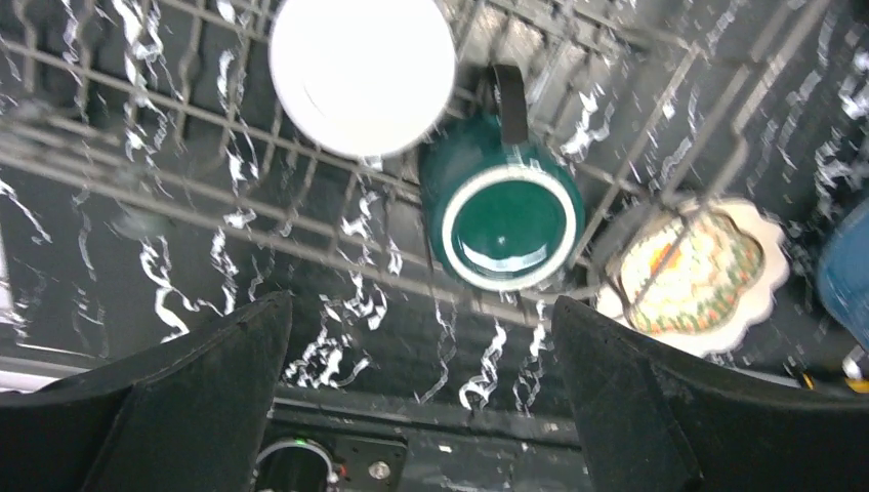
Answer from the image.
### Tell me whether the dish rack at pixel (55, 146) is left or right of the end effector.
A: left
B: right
A

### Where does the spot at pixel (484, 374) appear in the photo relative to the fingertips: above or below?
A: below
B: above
A

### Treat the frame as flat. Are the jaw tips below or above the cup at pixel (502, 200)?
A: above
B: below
B

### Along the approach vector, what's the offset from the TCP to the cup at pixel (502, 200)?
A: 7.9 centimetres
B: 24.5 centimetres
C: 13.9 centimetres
A

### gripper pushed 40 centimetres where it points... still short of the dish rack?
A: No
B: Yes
A

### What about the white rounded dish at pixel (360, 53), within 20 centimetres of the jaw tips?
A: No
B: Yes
B

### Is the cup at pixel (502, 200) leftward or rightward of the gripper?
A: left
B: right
B

